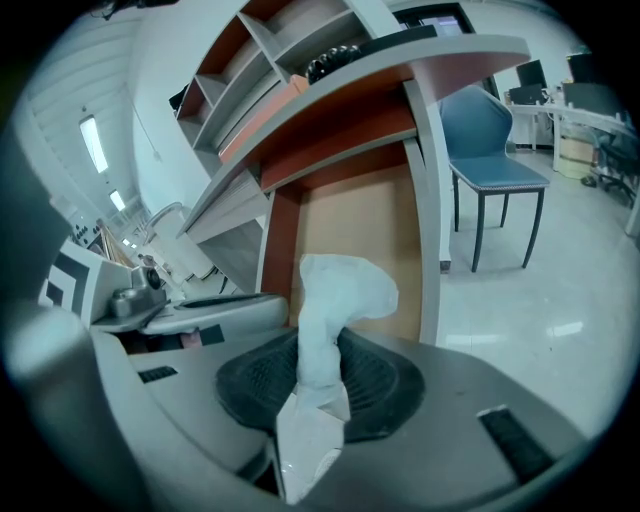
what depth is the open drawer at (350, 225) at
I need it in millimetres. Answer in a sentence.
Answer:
Seen from the camera, the open drawer at (350, 225) lies at a depth of 194 millimetres.
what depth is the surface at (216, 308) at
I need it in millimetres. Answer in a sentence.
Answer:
Seen from the camera, the surface at (216, 308) lies at a depth of 85 millimetres.
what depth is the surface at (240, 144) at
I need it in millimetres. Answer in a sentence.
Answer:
Seen from the camera, the surface at (240, 144) lies at a depth of 233 millimetres.
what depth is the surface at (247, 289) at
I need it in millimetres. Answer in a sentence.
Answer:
Seen from the camera, the surface at (247, 289) lies at a depth of 804 millimetres.
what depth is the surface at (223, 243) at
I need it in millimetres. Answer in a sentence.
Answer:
Seen from the camera, the surface at (223, 243) lies at a depth of 695 millimetres.
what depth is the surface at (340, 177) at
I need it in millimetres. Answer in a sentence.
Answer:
Seen from the camera, the surface at (340, 177) lies at a depth of 210 millimetres.
